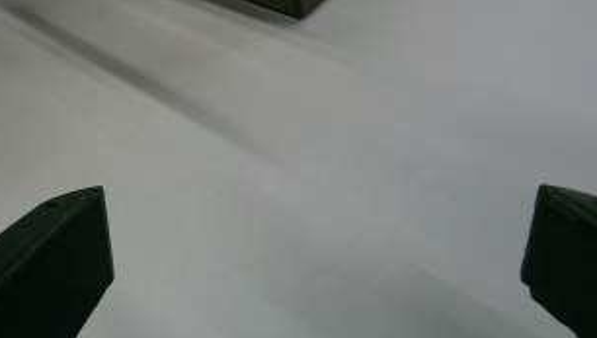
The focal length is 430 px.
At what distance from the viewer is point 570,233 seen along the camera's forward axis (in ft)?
0.233

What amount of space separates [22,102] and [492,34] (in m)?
0.232

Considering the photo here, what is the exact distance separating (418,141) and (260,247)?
0.072m

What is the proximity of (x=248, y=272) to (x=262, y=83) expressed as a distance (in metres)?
0.091

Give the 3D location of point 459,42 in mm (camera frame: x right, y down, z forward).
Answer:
(72, -57, 193)

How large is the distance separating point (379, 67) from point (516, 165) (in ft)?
0.231

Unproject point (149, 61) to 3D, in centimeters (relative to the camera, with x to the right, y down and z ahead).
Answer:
(-7.7, -5.6, 21.5)

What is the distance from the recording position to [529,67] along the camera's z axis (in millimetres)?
178

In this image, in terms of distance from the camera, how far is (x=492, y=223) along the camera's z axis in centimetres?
14.1

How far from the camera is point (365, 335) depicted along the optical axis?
0.413ft

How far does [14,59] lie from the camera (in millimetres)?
236

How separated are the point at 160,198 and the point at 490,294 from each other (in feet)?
0.392

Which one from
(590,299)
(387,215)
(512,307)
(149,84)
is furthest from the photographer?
(149,84)

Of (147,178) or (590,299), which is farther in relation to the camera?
(147,178)

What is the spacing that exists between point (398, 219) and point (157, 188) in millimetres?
94

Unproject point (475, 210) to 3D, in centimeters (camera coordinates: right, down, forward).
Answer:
(5.9, 1.4, 14.4)

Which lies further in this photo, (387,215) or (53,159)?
(53,159)

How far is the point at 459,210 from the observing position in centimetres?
14.5

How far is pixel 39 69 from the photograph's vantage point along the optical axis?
22.6 cm

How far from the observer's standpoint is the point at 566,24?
7.46 inches

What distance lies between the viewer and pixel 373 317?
128mm

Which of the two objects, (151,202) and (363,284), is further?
(151,202)

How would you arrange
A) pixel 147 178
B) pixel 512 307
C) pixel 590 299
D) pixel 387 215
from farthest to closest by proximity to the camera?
pixel 147 178 → pixel 387 215 → pixel 512 307 → pixel 590 299
